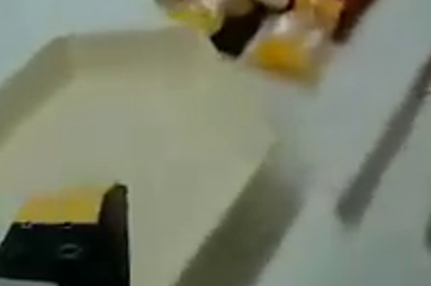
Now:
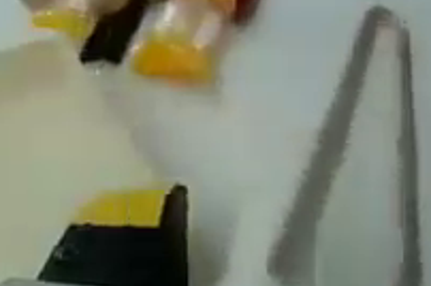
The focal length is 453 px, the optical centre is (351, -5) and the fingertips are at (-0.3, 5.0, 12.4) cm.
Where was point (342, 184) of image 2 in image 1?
[399, 161]
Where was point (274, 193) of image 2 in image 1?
[348, 160]
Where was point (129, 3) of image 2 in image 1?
[250, 11]
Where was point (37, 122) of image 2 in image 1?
[163, 90]
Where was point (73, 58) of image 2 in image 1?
[202, 45]
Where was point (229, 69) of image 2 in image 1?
[327, 71]
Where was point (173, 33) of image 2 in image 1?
[285, 39]
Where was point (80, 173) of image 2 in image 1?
[194, 132]
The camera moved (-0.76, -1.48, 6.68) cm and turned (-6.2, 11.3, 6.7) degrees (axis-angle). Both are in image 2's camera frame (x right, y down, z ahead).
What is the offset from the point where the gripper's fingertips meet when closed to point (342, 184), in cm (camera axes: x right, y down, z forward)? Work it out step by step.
In image 1: (399, 161)
Lens distortion: large, but it mostly cancels out here
With the camera's turn undone = (399, 161) rotated by (6.2, -11.3, -6.7) degrees = (325, 105)
Parallax in y = 105 - 184 = -79 px
Pixels from centre = 105 - (-5) = 110 px
Depth = (focal length * move down - pixels from centre * move ahead) / parallax = (453 * (-1.48) - 110 * 6.68) / (-79) = (-670.44 - 734.8) / (-79) = -1405.24 / (-79) = 17.8 cm
Right of the camera ~ -0.4 cm
Down from the camera ~ 7.9 cm
From the fingertips = (right, down, depth) - fingertips = (-0.4, 7.9, 17.8) - (-0.3, 5.0, 12.4) = (-0.1, 2.9, 5.4) cm
Between the fingers? no
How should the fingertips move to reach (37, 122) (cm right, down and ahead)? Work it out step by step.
In image 1: (163, 90)
Lens distortion: too large to triangulate
Depth by eye ~ 18.2 cm
Right of the camera ~ -15.9 cm
Down from the camera ~ 6.4 cm
From the fingertips = (right, down, depth) - fingertips = (-15.9, 6.4, 18.2) - (-0.3, 5.0, 12.4) = (-15.6, 1.4, 5.8) cm
Between the fingers? no
